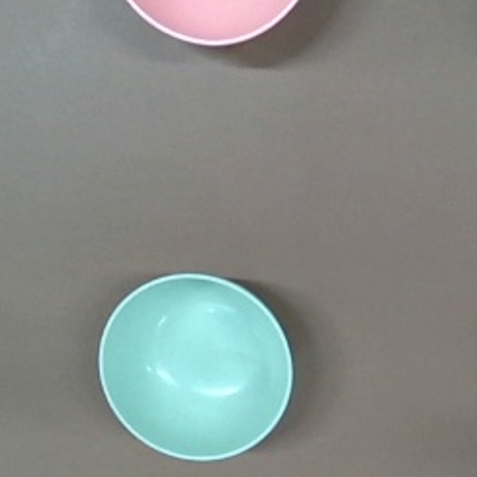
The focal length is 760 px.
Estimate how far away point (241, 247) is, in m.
0.552
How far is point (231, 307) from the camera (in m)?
0.556
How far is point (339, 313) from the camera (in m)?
0.560
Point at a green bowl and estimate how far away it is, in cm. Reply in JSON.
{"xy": [194, 358], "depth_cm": 57.2}
